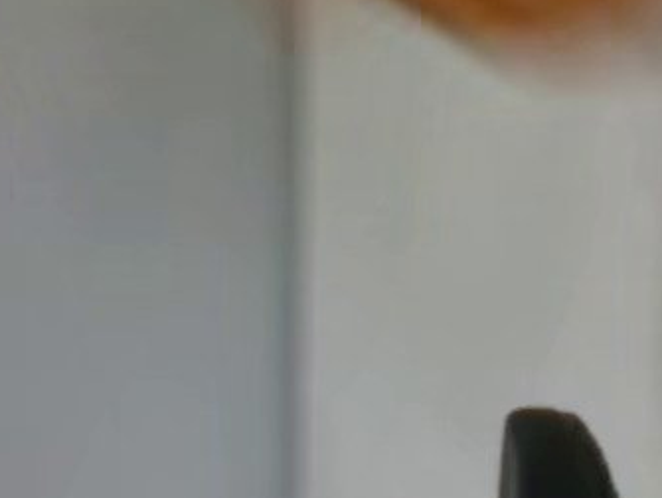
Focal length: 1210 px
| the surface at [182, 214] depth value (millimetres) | 587 |
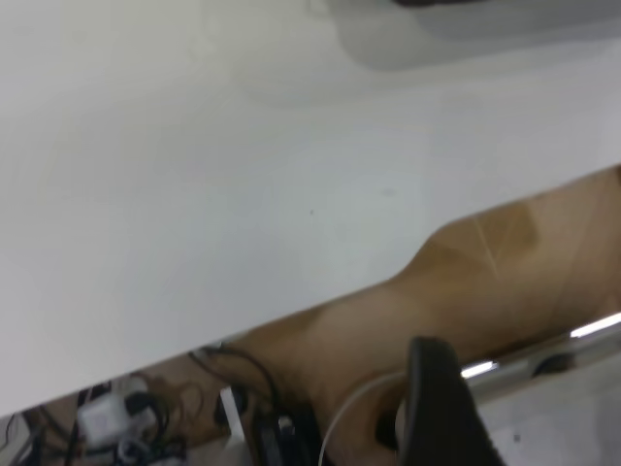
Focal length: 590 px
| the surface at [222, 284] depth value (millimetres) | 435 |
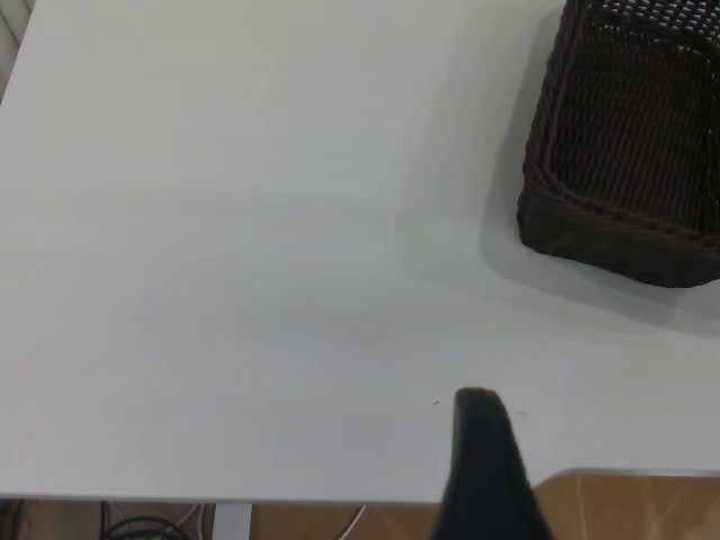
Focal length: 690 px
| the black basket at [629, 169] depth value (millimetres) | 551 |
